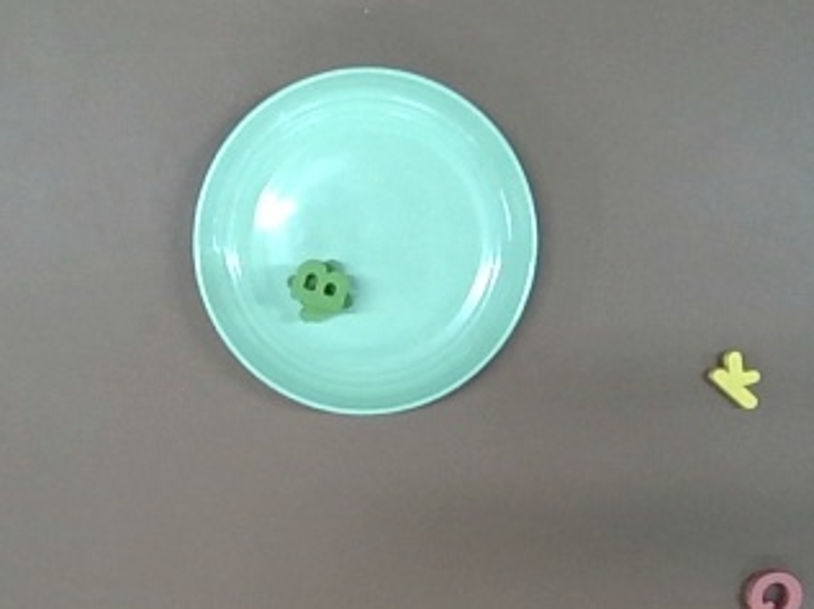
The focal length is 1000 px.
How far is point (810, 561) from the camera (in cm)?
63.0
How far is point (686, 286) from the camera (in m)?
0.605
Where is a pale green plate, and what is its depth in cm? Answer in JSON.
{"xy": [396, 158], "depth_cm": 59.1}
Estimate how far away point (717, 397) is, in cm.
61.5
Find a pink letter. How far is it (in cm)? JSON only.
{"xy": [774, 594], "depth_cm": 62.9}
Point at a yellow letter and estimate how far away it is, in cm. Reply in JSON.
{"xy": [735, 381], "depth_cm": 60.7}
